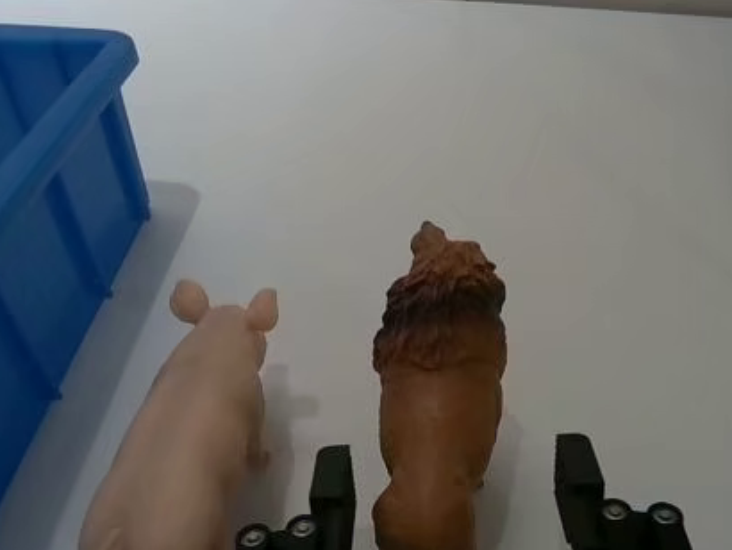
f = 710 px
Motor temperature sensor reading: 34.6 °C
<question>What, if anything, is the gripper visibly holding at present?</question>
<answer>Nothing; its fingers are open</answer>
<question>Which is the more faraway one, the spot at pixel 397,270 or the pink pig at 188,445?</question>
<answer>Looks like the spot at pixel 397,270.</answer>
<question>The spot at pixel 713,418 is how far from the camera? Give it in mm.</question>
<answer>Approximately 216mm.</answer>
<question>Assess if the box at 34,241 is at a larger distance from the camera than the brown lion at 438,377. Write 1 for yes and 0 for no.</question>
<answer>1</answer>
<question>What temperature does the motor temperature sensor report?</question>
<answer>The motor temperature sensor reports 34.6 °C.</answer>
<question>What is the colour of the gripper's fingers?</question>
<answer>Black</answer>
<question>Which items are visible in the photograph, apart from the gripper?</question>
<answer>A toy lion, a toy pig and a blue plastic bin are visible on a white surface.</answer>
